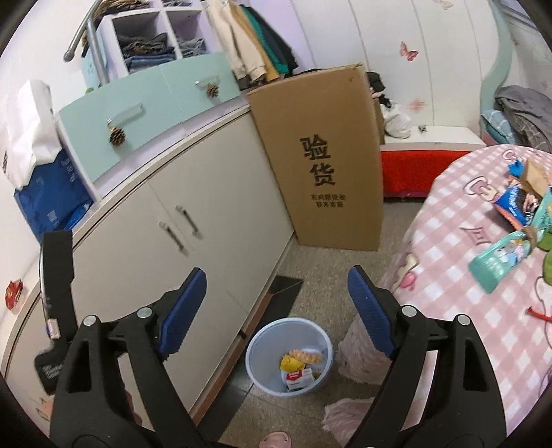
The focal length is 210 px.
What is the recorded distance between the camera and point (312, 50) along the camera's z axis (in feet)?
3.37

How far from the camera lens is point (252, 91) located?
27.35 inches

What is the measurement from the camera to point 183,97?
24.05 inches

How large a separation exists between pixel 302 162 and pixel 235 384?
94.5cm

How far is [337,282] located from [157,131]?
36.43 inches

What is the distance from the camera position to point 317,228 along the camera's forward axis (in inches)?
40.21

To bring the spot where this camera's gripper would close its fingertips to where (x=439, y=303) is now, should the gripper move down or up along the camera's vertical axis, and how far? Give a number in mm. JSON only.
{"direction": "down", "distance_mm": 22}

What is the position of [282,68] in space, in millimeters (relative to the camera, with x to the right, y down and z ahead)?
(23, -670, 829)

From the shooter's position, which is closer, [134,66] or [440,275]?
[440,275]

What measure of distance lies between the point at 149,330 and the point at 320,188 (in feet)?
2.80

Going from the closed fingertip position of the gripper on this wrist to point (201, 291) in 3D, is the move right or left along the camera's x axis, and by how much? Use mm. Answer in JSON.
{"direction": "left", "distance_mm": 40}

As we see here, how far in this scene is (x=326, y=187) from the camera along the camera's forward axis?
0.85m

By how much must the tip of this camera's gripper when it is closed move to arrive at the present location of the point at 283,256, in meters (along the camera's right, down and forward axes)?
(0.029, 0.188, 0.947)

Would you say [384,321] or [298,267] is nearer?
[384,321]

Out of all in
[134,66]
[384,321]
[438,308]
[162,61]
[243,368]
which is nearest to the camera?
[384,321]

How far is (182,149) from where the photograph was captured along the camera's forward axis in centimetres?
54.4

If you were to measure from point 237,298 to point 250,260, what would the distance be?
16.8 centimetres

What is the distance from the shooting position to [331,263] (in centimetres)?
99.8

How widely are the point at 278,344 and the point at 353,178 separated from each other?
2.173ft

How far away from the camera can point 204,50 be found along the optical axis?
72.7 centimetres

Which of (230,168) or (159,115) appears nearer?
(159,115)

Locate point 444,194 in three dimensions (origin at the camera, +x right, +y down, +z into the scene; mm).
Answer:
(172, -19, 168)

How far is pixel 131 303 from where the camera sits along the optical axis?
0.40m

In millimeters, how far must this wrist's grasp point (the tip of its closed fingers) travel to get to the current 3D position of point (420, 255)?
107

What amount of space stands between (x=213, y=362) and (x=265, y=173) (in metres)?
0.81

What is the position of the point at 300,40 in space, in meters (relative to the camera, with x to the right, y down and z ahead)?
(0.143, -1.048, 0.975)

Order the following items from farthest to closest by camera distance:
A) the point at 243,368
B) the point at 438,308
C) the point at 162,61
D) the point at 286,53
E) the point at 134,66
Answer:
the point at 286,53 → the point at 243,368 → the point at 162,61 → the point at 134,66 → the point at 438,308
